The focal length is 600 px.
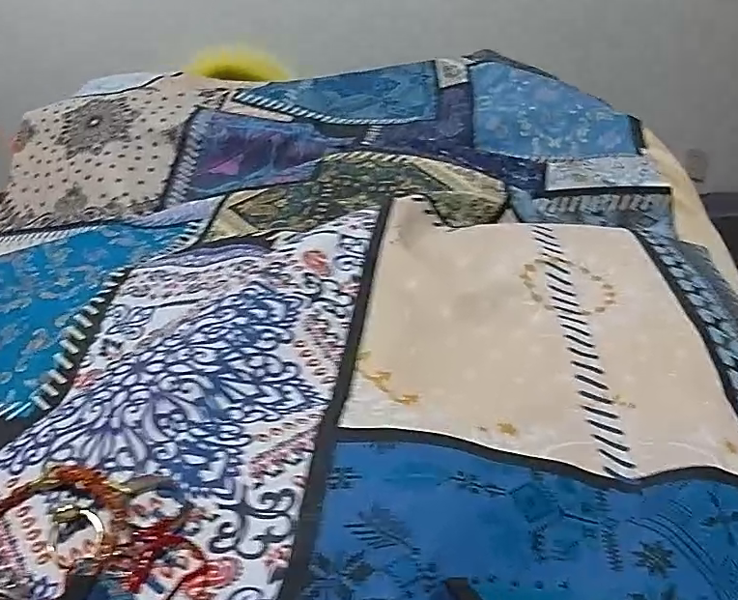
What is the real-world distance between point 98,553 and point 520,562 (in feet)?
0.403

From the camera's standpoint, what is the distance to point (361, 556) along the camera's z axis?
144 mm

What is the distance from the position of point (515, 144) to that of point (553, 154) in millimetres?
44

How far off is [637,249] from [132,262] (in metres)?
0.335

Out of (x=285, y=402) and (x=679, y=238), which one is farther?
(x=679, y=238)

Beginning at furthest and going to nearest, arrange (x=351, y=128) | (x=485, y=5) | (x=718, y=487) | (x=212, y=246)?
1. (x=485, y=5)
2. (x=351, y=128)
3. (x=212, y=246)
4. (x=718, y=487)

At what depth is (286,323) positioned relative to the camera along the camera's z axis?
0.793ft

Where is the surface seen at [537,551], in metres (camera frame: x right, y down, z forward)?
(0.049, 0.067, 0.151)

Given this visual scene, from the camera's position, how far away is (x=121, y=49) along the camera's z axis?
1376mm

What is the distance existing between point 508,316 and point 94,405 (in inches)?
7.45

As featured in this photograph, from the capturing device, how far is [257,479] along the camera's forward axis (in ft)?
0.565

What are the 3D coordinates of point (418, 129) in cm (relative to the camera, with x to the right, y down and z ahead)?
(6.3, -20.4, 69.3)

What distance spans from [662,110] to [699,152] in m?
0.176

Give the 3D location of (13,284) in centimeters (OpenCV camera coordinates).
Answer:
(-25.0, -2.2, 37.4)

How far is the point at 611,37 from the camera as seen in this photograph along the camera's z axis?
1.340m

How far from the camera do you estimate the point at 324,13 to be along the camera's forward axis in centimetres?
135.1

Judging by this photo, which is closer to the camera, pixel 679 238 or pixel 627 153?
pixel 679 238

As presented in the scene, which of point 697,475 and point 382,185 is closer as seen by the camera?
point 697,475

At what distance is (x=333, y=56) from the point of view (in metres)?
1.415

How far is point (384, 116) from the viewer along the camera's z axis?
741mm

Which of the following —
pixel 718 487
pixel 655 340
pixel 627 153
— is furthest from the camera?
pixel 627 153

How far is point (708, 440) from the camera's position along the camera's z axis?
200 millimetres

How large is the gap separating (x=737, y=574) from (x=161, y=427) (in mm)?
197
